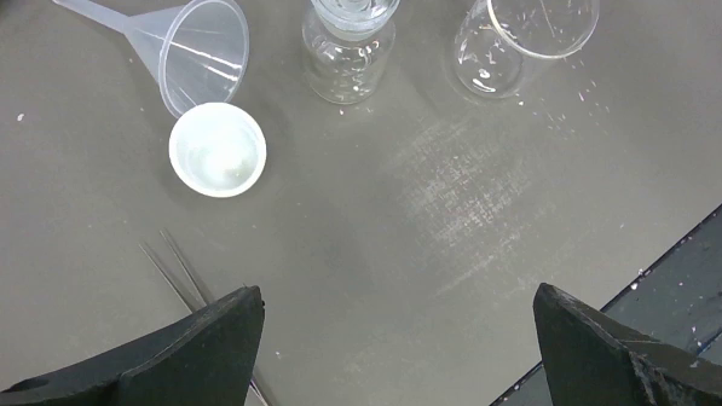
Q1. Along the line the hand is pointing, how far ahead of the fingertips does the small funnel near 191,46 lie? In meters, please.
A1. 0.15 meters

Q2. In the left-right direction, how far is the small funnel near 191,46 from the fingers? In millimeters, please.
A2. left 105 millimeters

